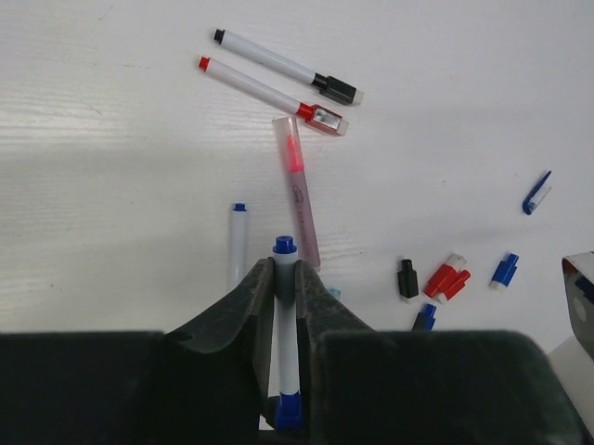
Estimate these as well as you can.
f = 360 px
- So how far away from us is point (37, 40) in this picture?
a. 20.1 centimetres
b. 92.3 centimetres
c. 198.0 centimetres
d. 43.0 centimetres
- a. 20.1 centimetres
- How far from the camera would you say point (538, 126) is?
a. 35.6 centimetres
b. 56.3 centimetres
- a. 35.6 centimetres
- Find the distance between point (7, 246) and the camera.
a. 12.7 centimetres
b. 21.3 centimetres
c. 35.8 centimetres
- b. 21.3 centimetres
